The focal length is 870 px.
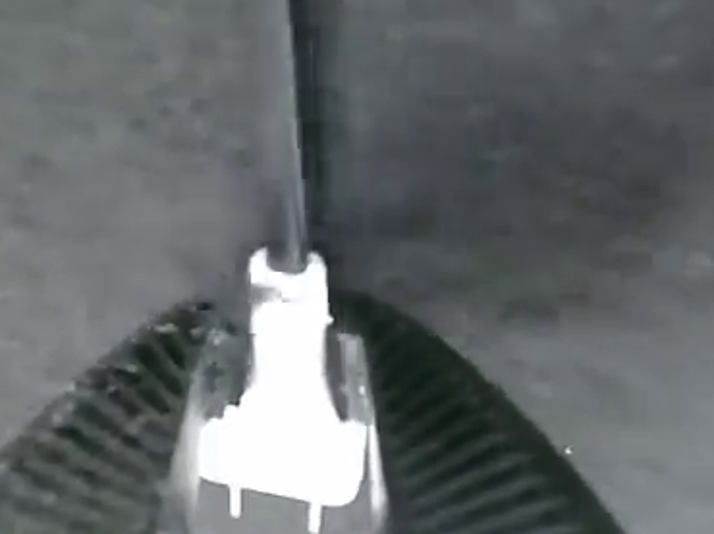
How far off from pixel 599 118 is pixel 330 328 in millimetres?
48

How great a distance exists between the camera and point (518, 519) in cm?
9.0

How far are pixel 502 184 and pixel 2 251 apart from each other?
7.5 cm

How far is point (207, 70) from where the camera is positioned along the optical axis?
0.100 meters

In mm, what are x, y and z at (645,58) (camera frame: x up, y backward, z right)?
(22, -91, 31)

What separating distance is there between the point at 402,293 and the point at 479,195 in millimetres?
23

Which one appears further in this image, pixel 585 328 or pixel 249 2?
pixel 585 328

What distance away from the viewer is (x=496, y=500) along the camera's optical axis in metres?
0.093

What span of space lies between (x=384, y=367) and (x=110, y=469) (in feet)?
0.119

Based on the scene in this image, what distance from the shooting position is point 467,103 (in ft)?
0.324

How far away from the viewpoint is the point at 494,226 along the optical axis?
0.114 metres

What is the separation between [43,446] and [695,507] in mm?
122

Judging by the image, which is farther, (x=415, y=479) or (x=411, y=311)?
(x=411, y=311)

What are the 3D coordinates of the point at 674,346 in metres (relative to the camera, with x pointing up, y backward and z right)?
(-0.012, -0.129, 0.047)

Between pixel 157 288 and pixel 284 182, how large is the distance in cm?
3.3

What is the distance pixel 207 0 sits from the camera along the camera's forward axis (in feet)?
0.303

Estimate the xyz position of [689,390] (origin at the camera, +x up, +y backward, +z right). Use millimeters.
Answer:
(-19, -137, 52)

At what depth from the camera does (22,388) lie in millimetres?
160

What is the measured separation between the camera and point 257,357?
0.128 metres

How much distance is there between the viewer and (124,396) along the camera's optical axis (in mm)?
105

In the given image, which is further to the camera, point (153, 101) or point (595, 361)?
point (595, 361)
